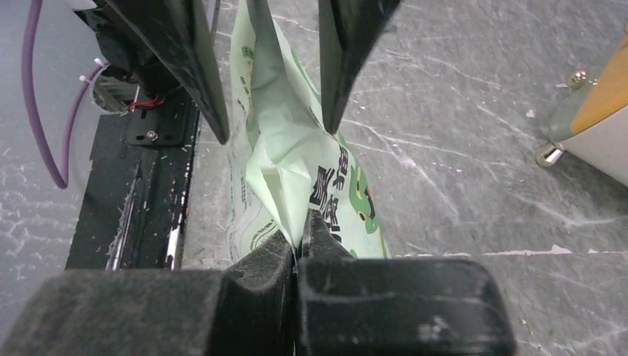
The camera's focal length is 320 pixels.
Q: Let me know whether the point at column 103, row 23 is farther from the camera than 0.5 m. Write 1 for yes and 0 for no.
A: 0
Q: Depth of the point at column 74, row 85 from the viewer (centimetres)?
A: 43.3 cm
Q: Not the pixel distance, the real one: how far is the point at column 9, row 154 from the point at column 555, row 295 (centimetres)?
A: 65.7 cm
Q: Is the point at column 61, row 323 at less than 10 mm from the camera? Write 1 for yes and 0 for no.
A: 0
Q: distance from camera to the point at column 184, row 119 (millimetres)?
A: 406 mm
